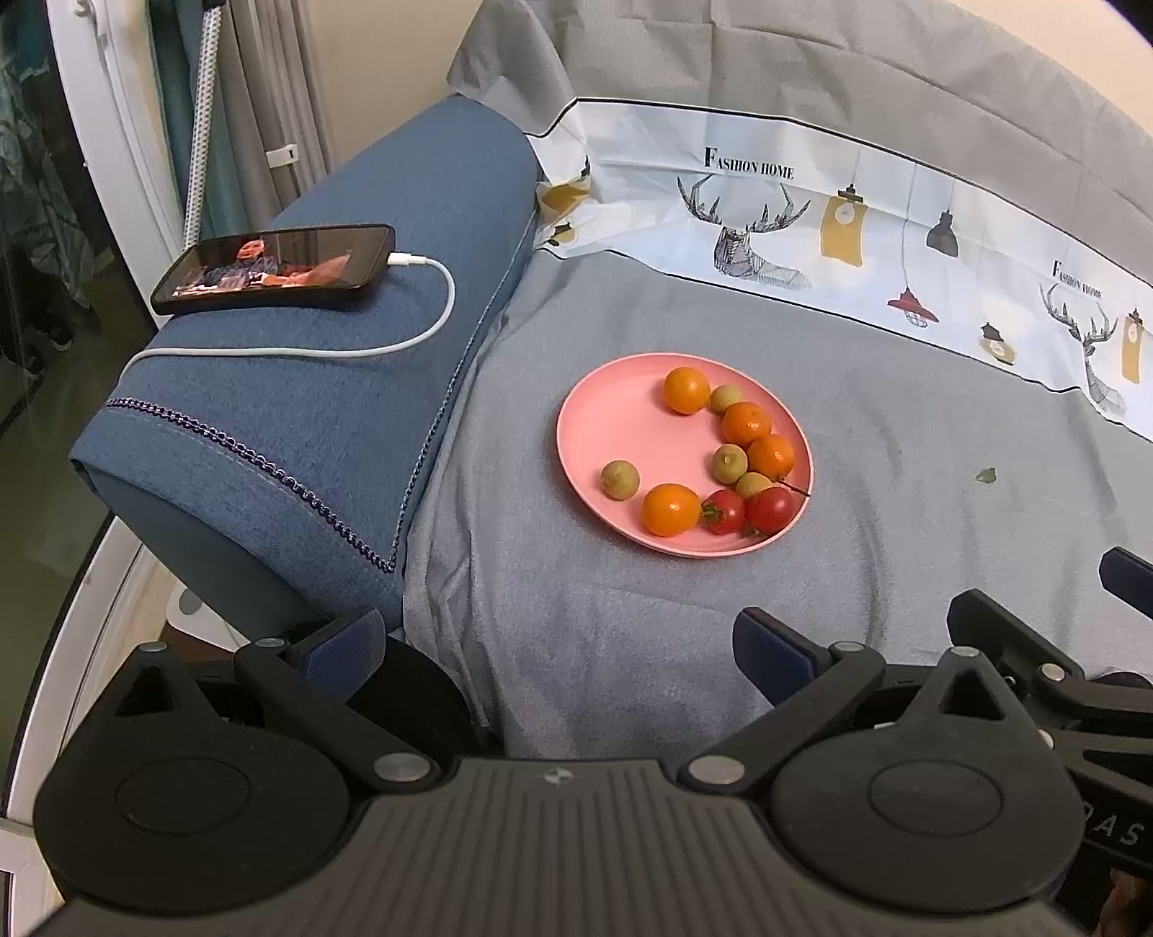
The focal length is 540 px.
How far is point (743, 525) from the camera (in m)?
0.364
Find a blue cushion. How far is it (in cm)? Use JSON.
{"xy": [297, 460], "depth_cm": 24.2}
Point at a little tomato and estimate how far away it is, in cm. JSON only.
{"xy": [722, 512], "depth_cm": 35.7}
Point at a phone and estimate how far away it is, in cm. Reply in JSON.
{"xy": [322, 268], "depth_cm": 28.2}
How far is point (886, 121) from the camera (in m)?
0.497
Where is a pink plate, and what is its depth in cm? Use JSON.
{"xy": [614, 414], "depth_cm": 43.1}
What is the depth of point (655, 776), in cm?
5.8
